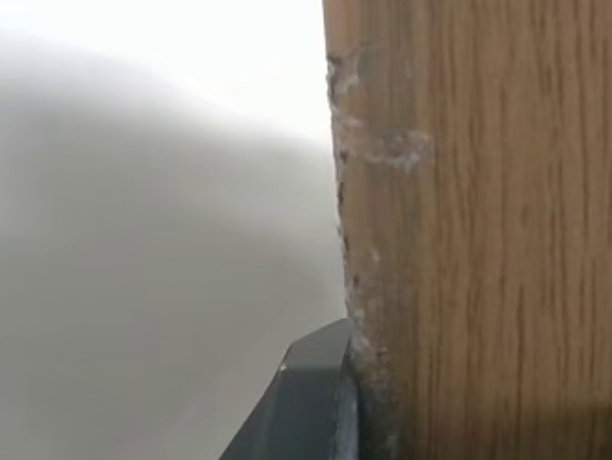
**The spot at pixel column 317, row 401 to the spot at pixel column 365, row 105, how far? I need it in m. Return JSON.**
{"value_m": 0.027}

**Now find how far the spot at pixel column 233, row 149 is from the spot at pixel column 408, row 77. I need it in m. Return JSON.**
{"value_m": 0.162}

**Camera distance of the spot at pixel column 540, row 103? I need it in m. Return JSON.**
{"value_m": 0.059}

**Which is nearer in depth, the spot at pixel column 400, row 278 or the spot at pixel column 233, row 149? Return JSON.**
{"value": "spot at pixel column 400, row 278"}

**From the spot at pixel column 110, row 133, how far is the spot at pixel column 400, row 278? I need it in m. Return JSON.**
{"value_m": 0.141}

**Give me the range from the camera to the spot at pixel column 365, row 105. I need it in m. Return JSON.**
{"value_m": 0.062}

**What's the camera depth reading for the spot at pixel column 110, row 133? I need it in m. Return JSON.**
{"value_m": 0.190}

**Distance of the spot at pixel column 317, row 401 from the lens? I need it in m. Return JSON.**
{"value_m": 0.068}

